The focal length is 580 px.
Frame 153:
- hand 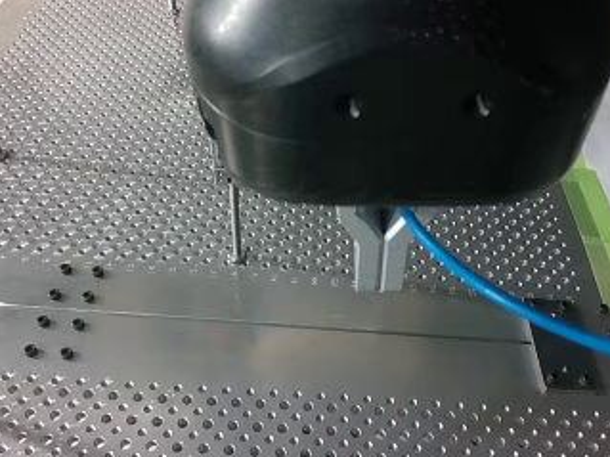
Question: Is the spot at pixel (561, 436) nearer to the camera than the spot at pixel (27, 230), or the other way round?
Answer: Going with the spot at pixel (561, 436).

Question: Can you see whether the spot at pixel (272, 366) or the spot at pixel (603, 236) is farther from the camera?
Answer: Probably the spot at pixel (603, 236).

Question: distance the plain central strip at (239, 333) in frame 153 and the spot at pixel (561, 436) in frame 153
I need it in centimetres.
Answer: Around 29.0cm.

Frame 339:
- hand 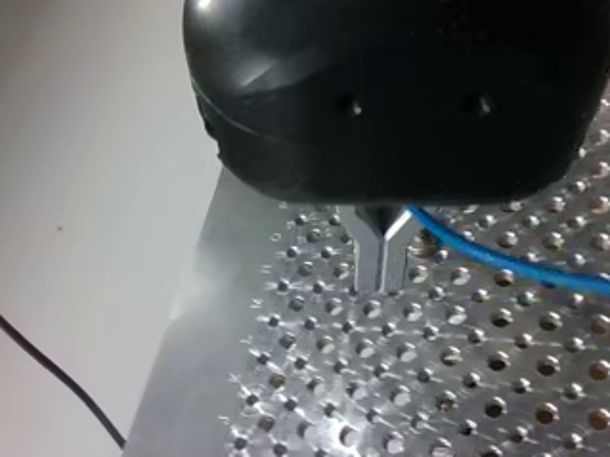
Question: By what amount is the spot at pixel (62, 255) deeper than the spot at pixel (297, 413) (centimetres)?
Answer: Something like 98.3cm.

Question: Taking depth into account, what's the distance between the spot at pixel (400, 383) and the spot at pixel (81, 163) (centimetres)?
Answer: They're about 131.2cm apart.

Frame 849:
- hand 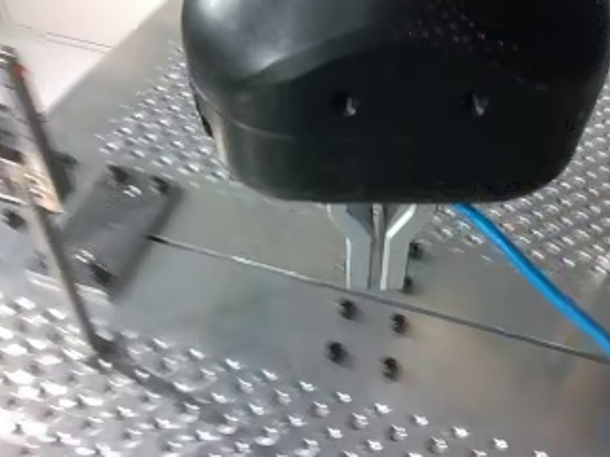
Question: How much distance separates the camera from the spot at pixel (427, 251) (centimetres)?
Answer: 37.3cm, roughly.

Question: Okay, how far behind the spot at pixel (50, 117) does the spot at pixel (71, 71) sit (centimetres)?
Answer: That's about 129.3cm.

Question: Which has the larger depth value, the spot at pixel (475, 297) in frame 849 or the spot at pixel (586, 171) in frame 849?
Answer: That would be the spot at pixel (586, 171) in frame 849.

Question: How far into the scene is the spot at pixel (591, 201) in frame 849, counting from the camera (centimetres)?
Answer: Around 41.8cm.

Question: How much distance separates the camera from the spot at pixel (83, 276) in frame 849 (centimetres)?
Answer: The camera is 33.7cm from the spot at pixel (83, 276) in frame 849.

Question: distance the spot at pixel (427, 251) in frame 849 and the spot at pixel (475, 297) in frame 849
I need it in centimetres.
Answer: About 4.4cm.

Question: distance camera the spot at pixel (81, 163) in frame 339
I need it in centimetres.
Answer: Looks like 141.7cm.

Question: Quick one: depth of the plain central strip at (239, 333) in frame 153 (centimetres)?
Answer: That's 53.2cm.

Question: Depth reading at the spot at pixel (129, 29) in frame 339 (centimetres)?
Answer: Approximately 166.6cm.

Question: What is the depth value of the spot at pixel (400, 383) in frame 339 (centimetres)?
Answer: 25.7cm or so.

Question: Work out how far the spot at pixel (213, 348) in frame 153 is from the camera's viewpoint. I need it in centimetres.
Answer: Looks like 51.9cm.

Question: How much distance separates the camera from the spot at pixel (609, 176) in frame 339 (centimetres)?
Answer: Estimated at 27.2cm.

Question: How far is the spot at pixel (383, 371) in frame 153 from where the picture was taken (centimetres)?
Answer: Roughly 51.1cm.

